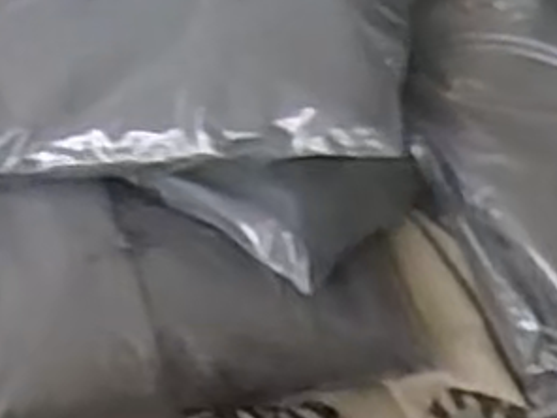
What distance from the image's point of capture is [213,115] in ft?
2.505

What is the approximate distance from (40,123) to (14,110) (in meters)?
0.020

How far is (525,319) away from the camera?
0.764 metres

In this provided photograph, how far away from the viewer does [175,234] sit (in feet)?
2.642

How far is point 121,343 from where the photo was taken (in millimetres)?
753

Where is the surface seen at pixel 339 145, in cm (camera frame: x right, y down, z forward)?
(3.4, -3.5, 74.3)

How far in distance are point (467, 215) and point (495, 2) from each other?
140 mm

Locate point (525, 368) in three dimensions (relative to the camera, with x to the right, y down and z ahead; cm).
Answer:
(13.9, 8.9, 76.0)

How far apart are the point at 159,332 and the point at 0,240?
13.4cm

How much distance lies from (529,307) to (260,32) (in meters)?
0.221

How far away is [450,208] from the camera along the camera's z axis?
79.8 cm

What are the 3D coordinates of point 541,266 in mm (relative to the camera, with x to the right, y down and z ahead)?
(149, 32, 764)

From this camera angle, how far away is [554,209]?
765mm

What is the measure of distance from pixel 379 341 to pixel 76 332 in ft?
0.569

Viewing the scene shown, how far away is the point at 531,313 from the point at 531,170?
8.2cm

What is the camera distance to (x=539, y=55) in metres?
0.787

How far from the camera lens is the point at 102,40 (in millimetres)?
837

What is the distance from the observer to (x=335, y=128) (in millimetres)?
741
